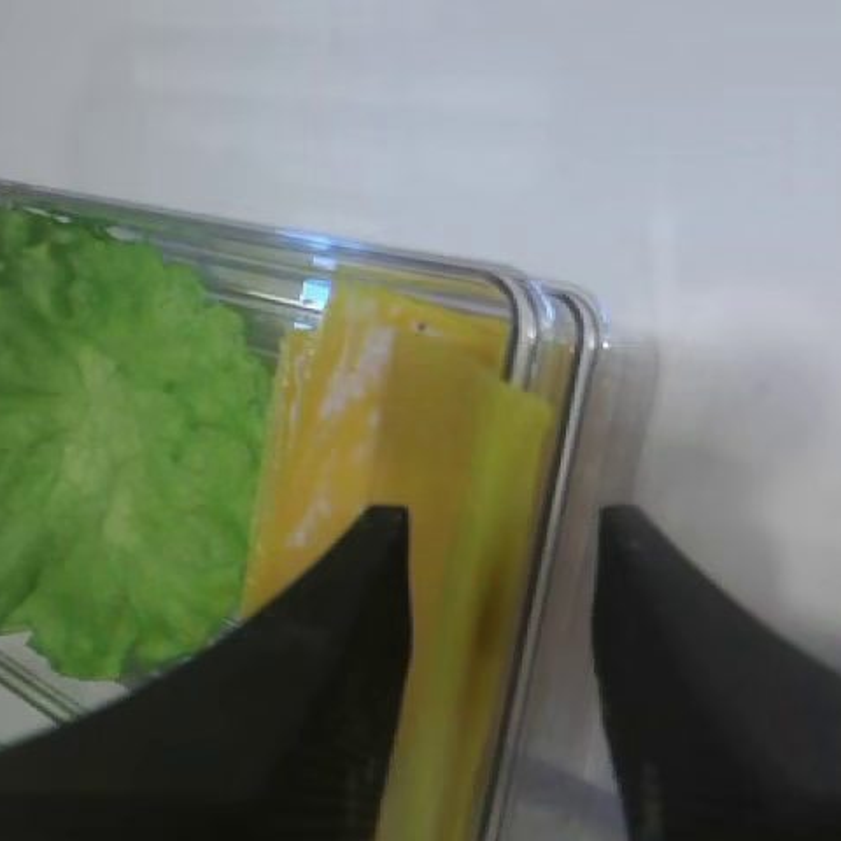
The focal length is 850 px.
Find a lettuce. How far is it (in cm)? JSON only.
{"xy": [104, 393], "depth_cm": 23.7}
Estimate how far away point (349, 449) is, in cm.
18.5
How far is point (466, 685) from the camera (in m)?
0.143
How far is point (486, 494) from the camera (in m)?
0.134
